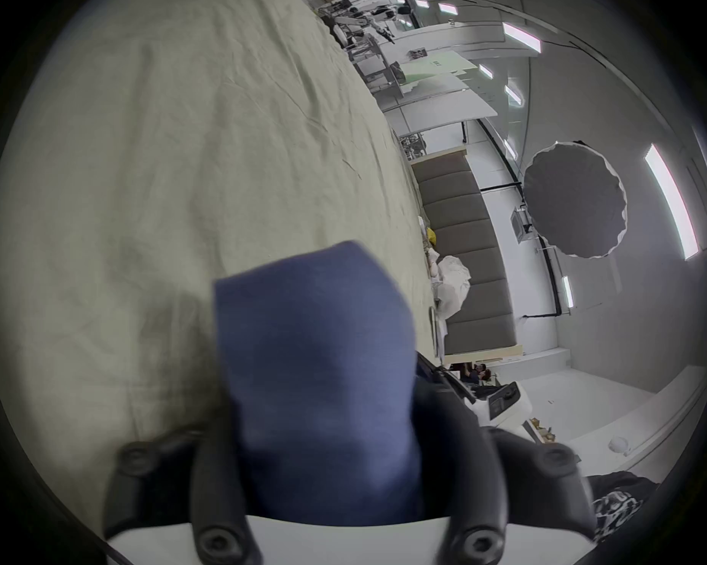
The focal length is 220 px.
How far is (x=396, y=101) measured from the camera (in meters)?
2.642

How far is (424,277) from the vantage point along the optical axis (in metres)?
0.652

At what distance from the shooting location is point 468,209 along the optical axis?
3.206 feet

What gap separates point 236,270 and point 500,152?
855.7 cm

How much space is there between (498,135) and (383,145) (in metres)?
8.431

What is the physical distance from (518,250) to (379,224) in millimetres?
6797

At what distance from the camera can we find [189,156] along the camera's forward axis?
0.065 meters

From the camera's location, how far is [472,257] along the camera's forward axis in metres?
0.942

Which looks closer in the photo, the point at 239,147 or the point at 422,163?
the point at 239,147

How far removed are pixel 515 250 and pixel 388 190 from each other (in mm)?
6642

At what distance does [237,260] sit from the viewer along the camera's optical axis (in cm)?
8.8

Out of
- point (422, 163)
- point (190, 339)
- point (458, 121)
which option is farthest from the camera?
point (458, 121)

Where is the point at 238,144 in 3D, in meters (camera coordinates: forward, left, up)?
(0.092, 0.063, 0.076)

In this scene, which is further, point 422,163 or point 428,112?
point 428,112

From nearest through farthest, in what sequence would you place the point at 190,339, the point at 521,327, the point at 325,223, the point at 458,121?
the point at 190,339 < the point at 325,223 < the point at 458,121 < the point at 521,327

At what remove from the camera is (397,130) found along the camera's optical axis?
2389 mm

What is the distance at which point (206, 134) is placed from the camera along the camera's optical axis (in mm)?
73

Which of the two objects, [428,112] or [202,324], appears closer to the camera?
[202,324]

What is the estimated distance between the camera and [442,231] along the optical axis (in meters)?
1.026

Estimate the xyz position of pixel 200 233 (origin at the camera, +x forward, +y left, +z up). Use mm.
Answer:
(72, 62, 20)

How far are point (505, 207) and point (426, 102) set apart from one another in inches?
185.70

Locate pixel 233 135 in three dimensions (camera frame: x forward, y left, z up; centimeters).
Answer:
(8.9, 6.6, 8.1)

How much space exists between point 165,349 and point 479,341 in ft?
3.539
